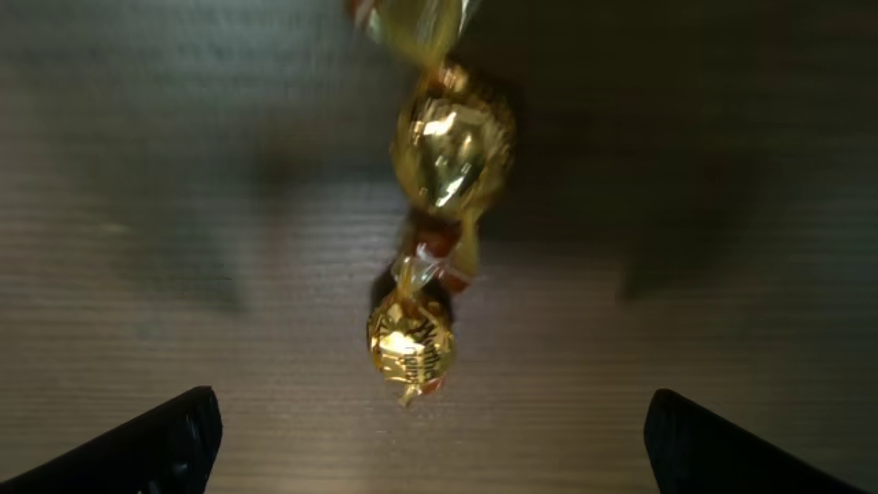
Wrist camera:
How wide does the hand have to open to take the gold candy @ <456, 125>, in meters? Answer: Approx. 0.022 m.
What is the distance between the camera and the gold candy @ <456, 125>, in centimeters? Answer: Approx. 7.8 cm.
